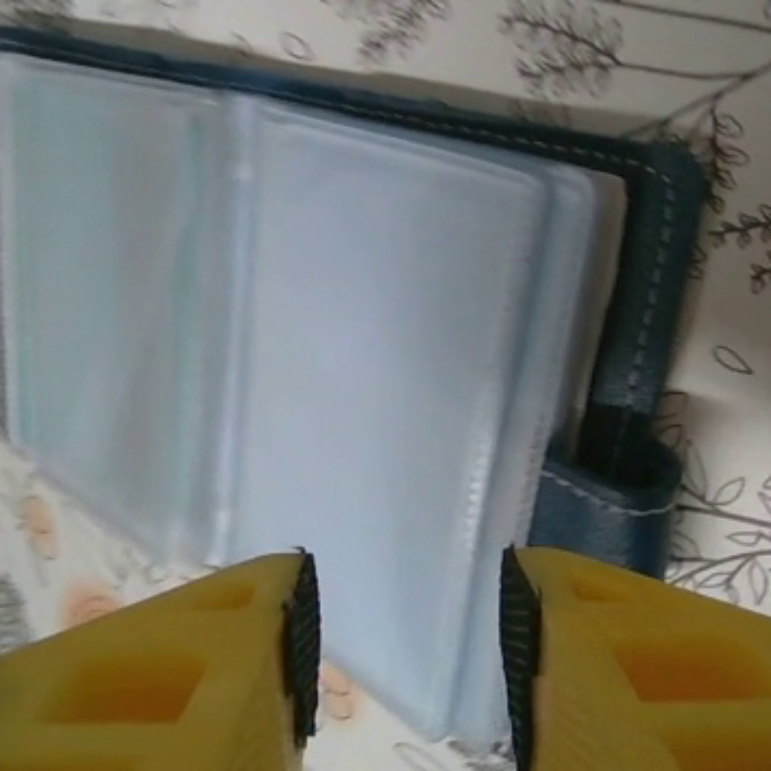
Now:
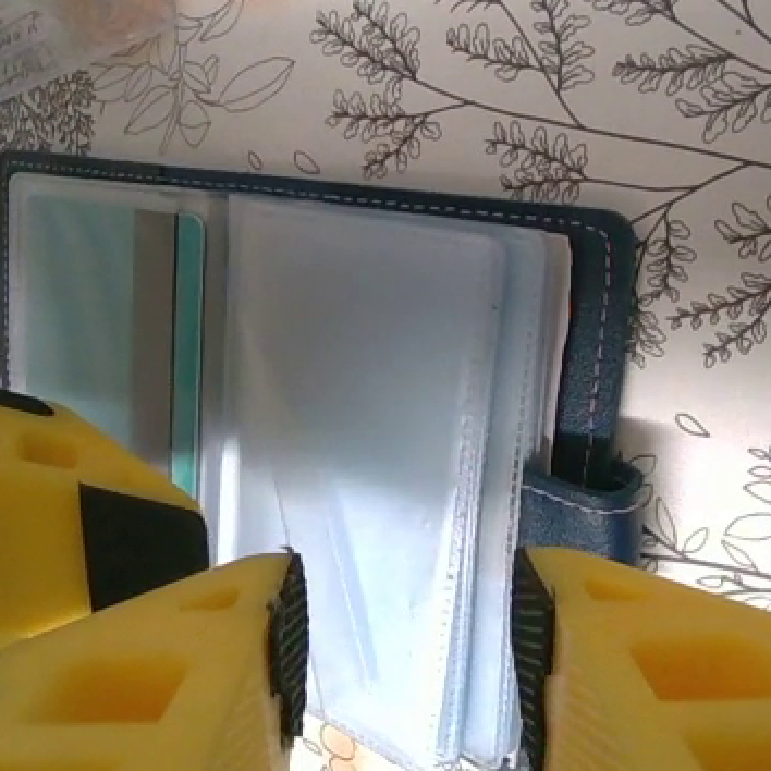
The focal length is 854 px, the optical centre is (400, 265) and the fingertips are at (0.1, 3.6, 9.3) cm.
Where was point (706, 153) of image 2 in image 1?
[768, 31]
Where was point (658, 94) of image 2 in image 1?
out of view
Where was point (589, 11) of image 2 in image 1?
out of view
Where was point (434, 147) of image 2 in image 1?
[441, 27]
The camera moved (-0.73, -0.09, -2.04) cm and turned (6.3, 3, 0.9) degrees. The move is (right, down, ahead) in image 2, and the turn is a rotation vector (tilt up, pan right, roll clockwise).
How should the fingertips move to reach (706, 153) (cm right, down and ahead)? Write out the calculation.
Match in image 1: (768, 31)
Lens distortion: small, but the parallax is too slight for a reliable depth
Depth by eye ≈ 13.1 cm
Right of the camera = (x - centre x) × depth / focal length = (706 - 400) × 13.1 / 854 = 4.7 cm
Down from the camera = (y - centre y) × depth / focal length = (153 - 265) × 13.1 / 854 = -1.7 cm
Offset = (right, down, depth) - fingertips = (4.7, -1.7, 13.1) - (0.1, 3.6, 9.3) = (4.6, -5.3, 3.8) cm
Would the fingertips close on that exact spot? no
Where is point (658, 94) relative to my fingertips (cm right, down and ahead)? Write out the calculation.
Match in image 1: out of view, so can't triangulate
Depth by eye ≈ 13.4 cm
Right of the camera = (x - centre x) × depth / focal length = (658 - 400) × 13.4 / 854 = 4.0 cm
Down from the camera = (y - centre y) × depth / focal length = (94 - 265) × 13.4 / 854 = -2.7 cm
Offset = (right, down, depth) - fingertips = (4.0, -2.7, 13.4) - (0.1, 3.6, 9.3) = (3.9, -6.3, 4.1) cm
Would the fingertips close on that exact spot? no
